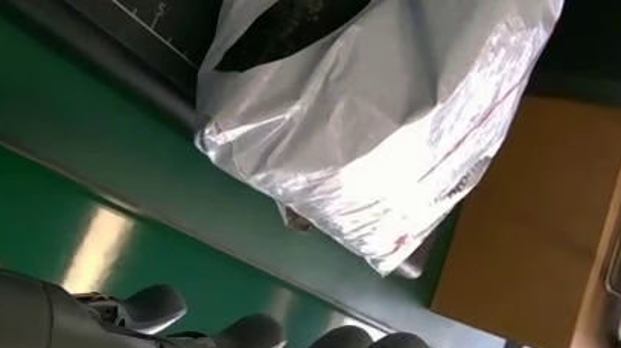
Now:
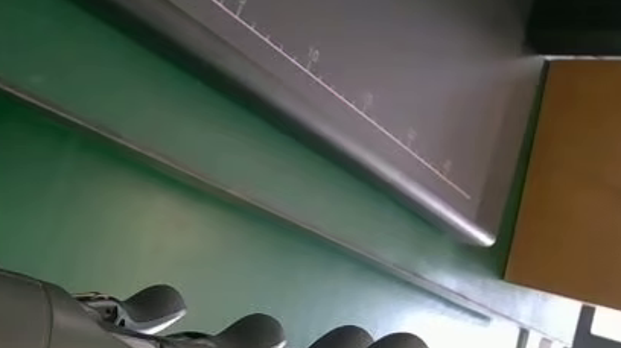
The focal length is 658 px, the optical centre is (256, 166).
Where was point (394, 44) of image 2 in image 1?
hidden
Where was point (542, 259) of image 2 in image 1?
[467, 294]
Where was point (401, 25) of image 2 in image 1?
hidden
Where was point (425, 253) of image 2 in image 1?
[349, 280]
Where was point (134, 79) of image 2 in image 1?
[37, 86]
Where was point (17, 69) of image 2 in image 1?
out of view
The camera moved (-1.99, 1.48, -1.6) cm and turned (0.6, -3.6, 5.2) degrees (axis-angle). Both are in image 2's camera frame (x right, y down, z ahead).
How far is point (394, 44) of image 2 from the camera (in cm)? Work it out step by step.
Same point in image 1: hidden, so can't triangulate
Depth by eye ≈ 34.1 cm
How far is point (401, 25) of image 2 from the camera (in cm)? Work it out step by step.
Same point in image 1: hidden, so can't triangulate
Depth by eye ≈ 34.2 cm
